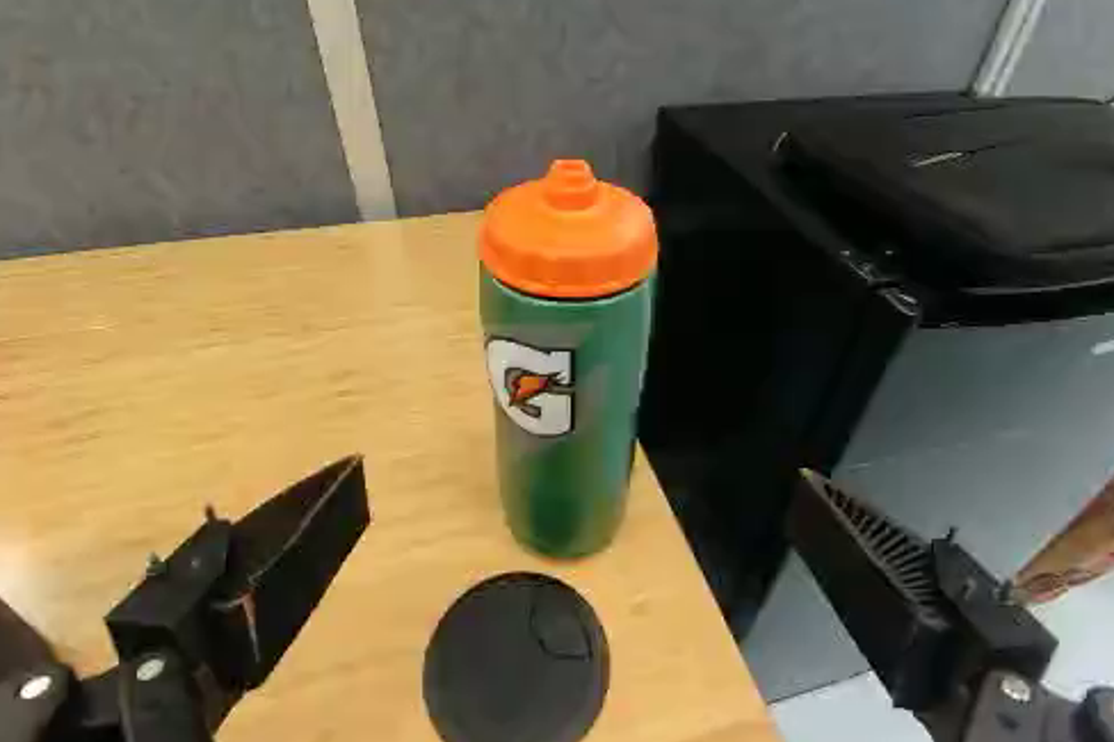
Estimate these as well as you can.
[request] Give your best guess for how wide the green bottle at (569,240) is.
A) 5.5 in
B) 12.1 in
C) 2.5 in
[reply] C
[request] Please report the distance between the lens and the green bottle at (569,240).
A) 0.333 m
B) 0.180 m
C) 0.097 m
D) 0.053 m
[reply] B
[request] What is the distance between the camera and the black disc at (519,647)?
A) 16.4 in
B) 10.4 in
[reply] B
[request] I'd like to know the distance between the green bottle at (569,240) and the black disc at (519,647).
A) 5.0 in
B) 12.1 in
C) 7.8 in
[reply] C
